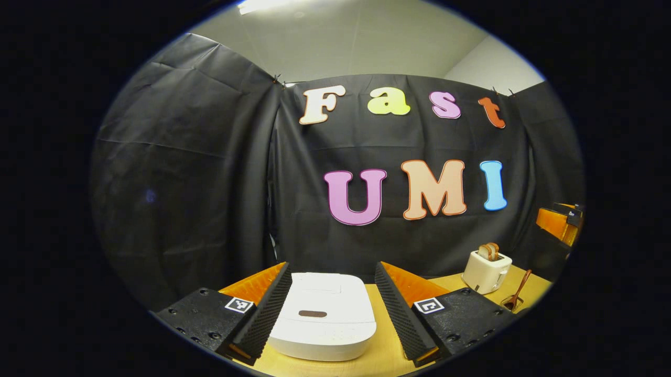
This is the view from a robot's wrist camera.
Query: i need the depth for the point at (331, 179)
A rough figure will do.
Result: 0.80 meters
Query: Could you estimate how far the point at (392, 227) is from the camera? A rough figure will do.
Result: 0.71 meters
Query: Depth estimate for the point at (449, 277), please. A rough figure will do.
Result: 0.53 meters
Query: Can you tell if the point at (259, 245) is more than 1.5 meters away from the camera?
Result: No
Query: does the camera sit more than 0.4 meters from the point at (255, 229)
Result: Yes
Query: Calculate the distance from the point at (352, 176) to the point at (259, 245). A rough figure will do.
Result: 0.59 meters
